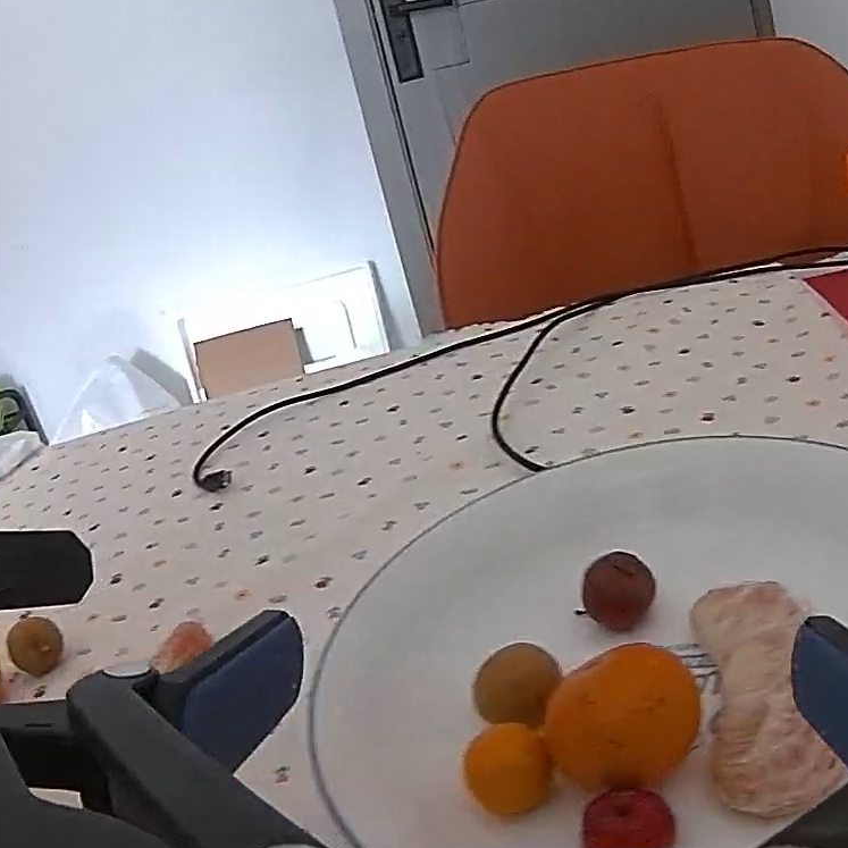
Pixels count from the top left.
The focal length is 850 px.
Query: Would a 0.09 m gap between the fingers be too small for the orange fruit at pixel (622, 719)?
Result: nope
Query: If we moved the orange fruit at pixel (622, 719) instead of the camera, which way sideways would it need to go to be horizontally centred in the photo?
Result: left
